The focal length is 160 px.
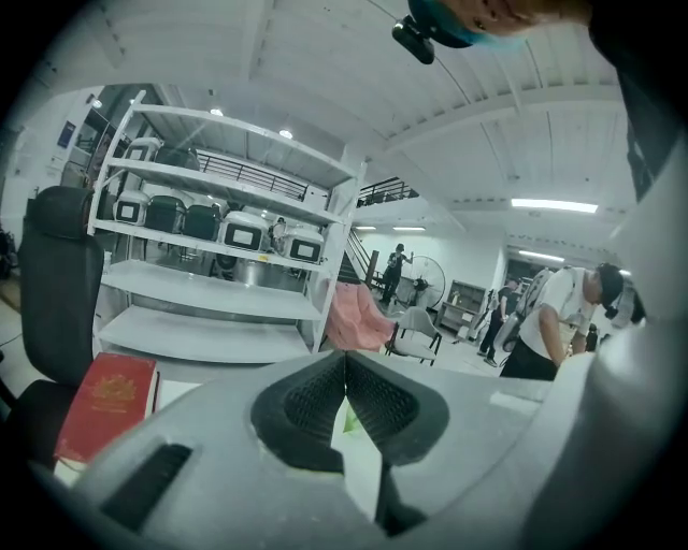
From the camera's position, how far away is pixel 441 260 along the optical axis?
4264 millimetres

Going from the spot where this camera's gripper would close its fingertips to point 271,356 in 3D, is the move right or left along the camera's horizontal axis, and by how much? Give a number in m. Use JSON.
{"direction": "left", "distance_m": 0.663}

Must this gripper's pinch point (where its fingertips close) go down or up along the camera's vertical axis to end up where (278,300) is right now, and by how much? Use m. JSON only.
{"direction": "down", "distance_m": 0.217}

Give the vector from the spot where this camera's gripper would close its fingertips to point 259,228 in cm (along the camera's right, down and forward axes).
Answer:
(-57.6, -34.5, 88.1)

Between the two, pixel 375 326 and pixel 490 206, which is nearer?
pixel 375 326

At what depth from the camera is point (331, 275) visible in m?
1.369

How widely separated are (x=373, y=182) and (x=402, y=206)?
1.818 meters

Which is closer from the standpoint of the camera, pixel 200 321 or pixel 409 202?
pixel 200 321

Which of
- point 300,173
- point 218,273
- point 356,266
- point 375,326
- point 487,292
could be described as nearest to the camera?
point 300,173

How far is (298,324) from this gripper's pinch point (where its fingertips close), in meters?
2.013

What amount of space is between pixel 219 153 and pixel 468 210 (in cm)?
405.5

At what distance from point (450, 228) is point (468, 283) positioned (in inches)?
65.59

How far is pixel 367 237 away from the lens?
668.2 centimetres

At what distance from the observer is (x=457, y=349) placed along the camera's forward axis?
271.2 centimetres

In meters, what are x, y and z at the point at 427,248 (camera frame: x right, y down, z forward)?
(2.544, -0.714, 4.659)

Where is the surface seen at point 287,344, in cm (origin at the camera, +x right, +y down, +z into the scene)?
(-58.8, 74.9, 153.7)

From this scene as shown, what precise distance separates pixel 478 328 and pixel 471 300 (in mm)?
714

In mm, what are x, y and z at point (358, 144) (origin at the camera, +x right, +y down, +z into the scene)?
(179, -1657, 1784)

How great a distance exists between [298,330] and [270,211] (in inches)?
55.59

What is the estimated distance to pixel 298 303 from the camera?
1.538 meters

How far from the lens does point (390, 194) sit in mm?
4716

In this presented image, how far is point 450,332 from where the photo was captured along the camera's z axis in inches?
143.68

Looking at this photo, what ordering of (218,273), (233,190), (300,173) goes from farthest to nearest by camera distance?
(218,273) → (300,173) → (233,190)

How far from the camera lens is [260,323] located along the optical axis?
1733mm

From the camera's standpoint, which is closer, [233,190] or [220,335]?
[233,190]

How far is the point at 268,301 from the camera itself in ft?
4.455

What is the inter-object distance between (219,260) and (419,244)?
16.815ft
